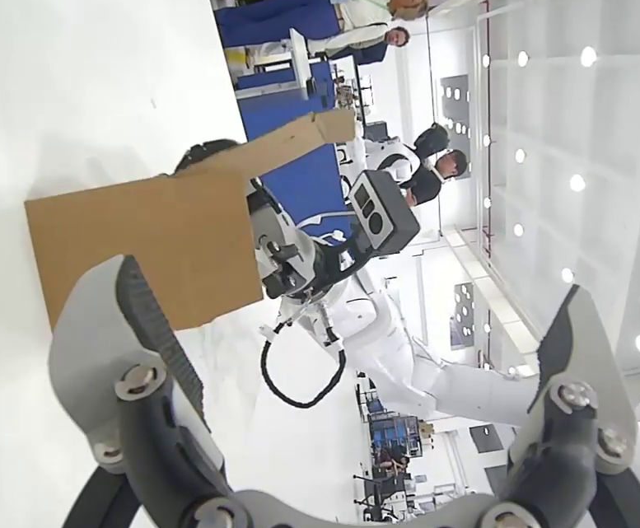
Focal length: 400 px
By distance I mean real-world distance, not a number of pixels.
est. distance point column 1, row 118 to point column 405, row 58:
7334 mm
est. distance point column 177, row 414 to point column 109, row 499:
23 mm
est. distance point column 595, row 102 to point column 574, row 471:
6297 mm
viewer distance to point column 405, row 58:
6518 mm
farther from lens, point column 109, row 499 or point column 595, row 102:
point column 595, row 102
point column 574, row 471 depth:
62 mm
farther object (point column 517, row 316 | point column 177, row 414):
point column 517, row 316
